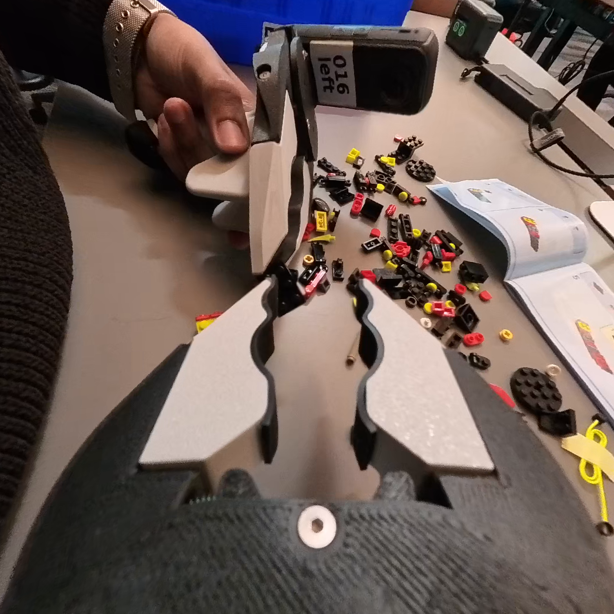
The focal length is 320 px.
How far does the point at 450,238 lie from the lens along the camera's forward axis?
0.26 metres

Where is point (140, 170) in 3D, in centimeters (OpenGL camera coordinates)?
(-12.8, 10.5, -25.1)

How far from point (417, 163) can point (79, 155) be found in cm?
29.8

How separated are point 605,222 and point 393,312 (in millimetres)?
386

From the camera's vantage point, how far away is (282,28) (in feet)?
0.60

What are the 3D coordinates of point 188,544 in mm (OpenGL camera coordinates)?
(-18, -36, -48)

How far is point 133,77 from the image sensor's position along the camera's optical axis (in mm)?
220

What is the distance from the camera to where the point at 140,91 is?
22.5 cm

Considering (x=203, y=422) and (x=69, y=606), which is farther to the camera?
(x=203, y=422)

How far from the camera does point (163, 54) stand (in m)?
0.20

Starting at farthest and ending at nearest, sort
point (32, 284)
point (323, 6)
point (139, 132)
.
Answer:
point (323, 6)
point (139, 132)
point (32, 284)

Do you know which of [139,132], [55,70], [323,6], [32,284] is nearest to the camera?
[32,284]

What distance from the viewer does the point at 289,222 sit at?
181 mm

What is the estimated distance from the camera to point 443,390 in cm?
7.7

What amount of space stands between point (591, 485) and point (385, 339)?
19.1cm

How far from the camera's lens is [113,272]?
0.20m

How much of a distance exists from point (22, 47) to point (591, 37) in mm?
4108

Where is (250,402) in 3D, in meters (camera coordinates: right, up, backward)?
(-0.013, -0.023, -0.076)

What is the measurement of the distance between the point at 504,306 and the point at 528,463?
21.6 cm

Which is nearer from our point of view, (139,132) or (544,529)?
(544,529)

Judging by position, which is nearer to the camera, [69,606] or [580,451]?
[69,606]

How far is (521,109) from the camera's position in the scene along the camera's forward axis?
0.45 meters

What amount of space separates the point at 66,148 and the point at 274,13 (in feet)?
0.82
